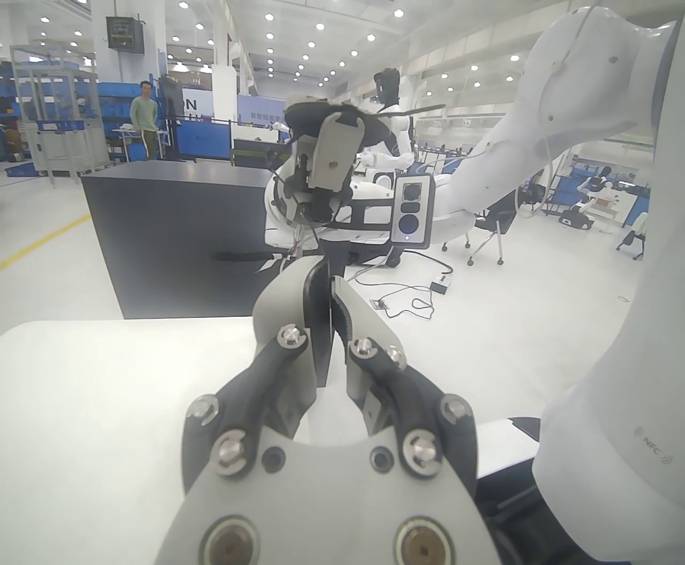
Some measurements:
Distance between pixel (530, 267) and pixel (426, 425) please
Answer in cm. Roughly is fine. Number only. 380
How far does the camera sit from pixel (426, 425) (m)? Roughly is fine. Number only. 0.07
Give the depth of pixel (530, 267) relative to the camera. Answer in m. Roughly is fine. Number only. 3.03
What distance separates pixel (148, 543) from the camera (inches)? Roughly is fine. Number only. 10
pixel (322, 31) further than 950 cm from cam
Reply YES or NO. NO
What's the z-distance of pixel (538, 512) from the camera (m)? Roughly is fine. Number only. 0.58
